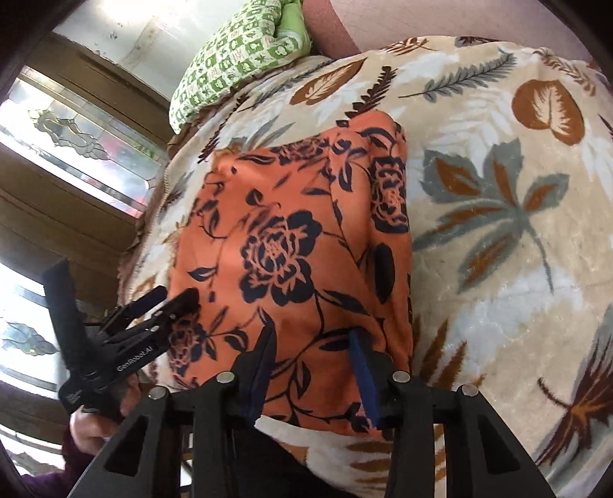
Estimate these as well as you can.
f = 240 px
[request] Does the gap between the lens and the spot at pixel <456, 351> exceed 6cm?
[reply] yes
[request] Could you estimate how far the spot at pixel <272, 117> is from the camera in cm? Digits only.
[reply] 36
[request] Tell me by how much the spot at pixel <473, 274> is farther from the camera than the spot at pixel <376, 391>. Give it in cm. Digits only.
[reply] 6
[request] camera to the spot at pixel <135, 346> distance pls
Give it in cm. Digits only.
[reply] 13
[request] Find the distance between the spot at pixel <272, 402> and the camera. Give it in cm. Digits only.
[reply] 12
[request] From where this photo was taken, how far away is the spot at pixel <294, 249> in cm? Digits only.
[reply] 15
